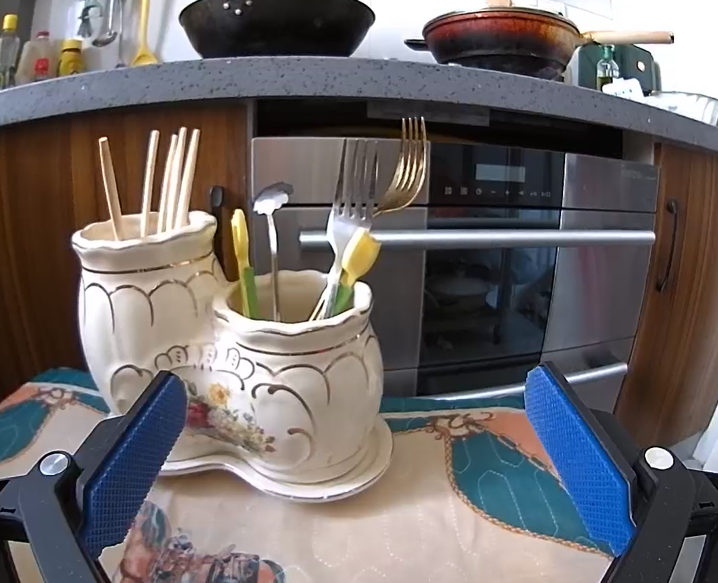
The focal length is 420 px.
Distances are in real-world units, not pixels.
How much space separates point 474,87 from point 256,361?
1.258 feet

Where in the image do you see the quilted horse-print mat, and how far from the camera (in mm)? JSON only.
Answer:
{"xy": [392, 543], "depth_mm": 193}

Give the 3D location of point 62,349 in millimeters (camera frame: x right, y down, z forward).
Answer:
(-389, 85, 459)

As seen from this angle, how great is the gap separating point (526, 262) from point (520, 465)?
336 mm

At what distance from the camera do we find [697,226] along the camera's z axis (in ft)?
1.86

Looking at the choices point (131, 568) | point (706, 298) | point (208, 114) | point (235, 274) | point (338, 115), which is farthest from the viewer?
point (706, 298)

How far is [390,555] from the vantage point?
185 mm

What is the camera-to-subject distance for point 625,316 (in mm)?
587

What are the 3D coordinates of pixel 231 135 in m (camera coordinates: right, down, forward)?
(-0.137, -0.165, 0.417)

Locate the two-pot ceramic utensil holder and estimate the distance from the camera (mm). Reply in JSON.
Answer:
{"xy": [234, 350], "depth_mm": 190}

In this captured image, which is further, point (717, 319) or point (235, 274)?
point (717, 319)

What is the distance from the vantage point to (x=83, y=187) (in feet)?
1.32

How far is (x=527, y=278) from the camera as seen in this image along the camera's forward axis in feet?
1.74

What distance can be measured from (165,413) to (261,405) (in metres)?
0.09

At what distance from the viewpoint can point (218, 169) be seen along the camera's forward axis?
0.43 meters

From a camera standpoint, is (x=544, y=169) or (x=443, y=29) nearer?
(x=544, y=169)

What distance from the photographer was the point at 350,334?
0.19m

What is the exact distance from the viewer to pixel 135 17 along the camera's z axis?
75.7 centimetres

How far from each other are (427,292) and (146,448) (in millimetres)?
447
